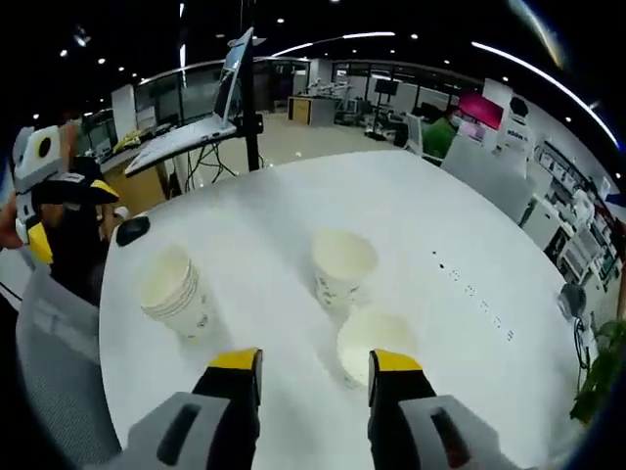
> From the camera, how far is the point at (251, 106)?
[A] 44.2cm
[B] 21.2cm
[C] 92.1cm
[A]
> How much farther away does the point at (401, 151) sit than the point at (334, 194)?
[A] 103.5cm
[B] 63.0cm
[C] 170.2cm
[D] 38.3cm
[D]
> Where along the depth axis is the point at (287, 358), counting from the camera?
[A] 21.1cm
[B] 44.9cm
[A]
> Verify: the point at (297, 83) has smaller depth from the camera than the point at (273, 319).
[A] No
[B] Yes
[A]
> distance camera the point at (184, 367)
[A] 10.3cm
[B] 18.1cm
[B]
